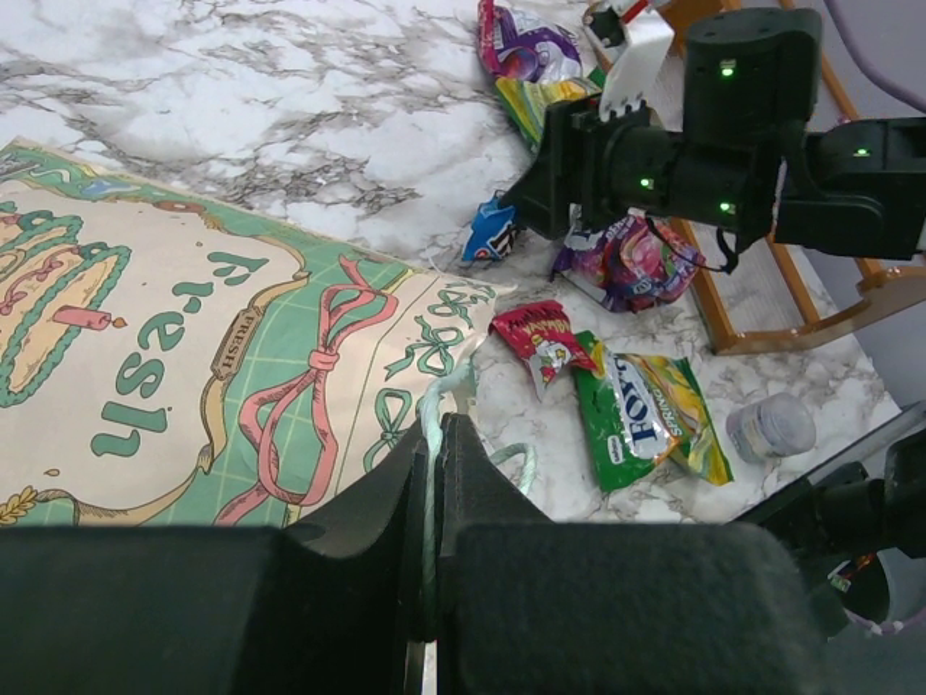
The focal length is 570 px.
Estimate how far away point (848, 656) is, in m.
0.509
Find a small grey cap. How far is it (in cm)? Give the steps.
Position in the image: (771, 426)
Edges: (762, 400), (778, 456)
Span in pixels = √((778 - 762)² + (456 - 400)²) = 58 px
Actual span ≈ 5.5 cm
Distance from the camera = focal length · actual span / span in pixels = 570 · 5.5 / 58 = 54.1 cm
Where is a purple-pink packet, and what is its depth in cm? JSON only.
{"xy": [637, 267], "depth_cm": 53.2}
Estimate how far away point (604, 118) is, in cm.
39.3
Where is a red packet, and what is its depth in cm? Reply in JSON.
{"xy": [541, 332], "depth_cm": 46.7}
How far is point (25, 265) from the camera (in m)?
0.190
